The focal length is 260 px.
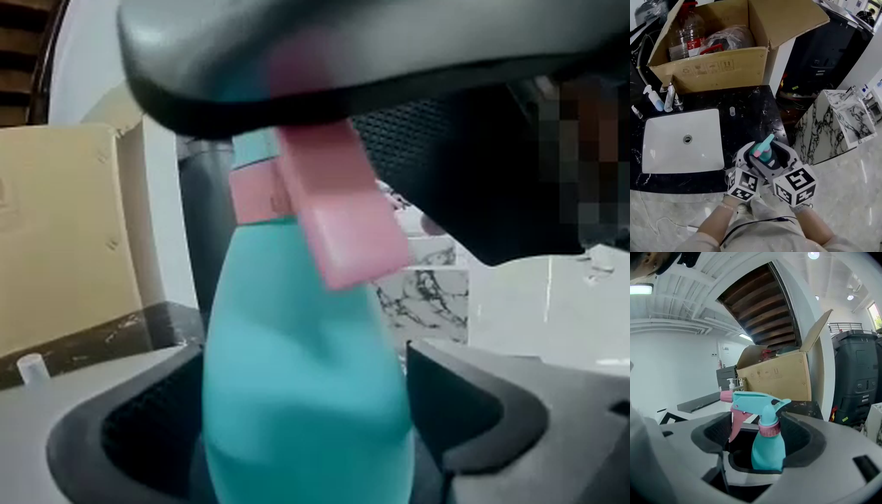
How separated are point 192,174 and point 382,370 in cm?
93.8

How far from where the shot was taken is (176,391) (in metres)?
0.068

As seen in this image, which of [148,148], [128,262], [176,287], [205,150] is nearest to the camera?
[128,262]

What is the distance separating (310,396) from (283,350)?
0.048 feet

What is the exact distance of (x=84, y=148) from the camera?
0.248 m

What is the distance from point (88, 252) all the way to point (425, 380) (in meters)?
0.400

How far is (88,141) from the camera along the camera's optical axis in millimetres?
249

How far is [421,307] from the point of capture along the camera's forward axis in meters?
0.633

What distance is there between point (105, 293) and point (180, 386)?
0.359m

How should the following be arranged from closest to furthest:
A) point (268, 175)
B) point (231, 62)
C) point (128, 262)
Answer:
1. point (231, 62)
2. point (268, 175)
3. point (128, 262)

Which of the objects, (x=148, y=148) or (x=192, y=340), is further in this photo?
(x=148, y=148)

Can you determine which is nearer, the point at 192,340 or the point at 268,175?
the point at 268,175

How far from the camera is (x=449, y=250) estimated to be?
0.910 metres

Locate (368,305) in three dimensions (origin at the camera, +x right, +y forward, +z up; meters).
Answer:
(0.016, 0.076, -0.016)

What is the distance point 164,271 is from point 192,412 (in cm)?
63.0

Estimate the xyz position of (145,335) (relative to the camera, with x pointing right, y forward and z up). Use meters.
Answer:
(-0.207, 0.282, -0.109)

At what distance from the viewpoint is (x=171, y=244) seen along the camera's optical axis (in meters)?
0.619

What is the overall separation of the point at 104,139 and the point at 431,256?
103.0 centimetres

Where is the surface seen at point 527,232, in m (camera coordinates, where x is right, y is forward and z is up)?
(0.096, 0.100, 0.006)

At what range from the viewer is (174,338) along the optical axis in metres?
0.279

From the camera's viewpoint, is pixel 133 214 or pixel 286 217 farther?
pixel 133 214

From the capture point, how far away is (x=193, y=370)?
77 millimetres

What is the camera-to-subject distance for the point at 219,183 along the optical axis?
85.8 cm
